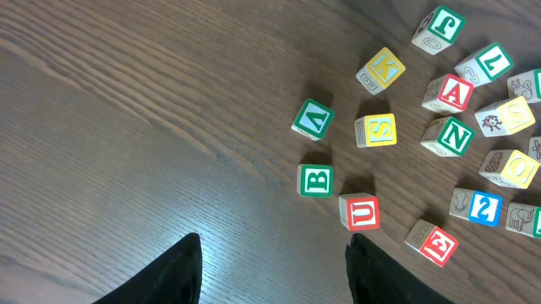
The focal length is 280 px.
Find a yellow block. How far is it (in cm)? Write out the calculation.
Pixel: (385, 67)
Opposite edges: (374, 56), (396, 78)
Size in the image = sqrt((396 - 374)^2 + (78 - 56)^2) = 31 px
True size: about 3.0 cm
Depth = focal length * true size / size in the image = 280 * 3.0 / 31 = 27.1 cm
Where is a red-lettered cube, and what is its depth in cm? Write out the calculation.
Pixel: (440, 245)
Opposite edges: (430, 260), (448, 234)
Size in the image = sqrt((448 - 430)^2 + (260 - 234)^2) = 32 px
True size: about 3.0 cm
Depth = focal length * true size / size in the image = 280 * 3.0 / 32 = 26.2 cm
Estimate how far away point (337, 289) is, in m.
0.289
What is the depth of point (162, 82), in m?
0.290
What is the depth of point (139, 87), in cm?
28.9
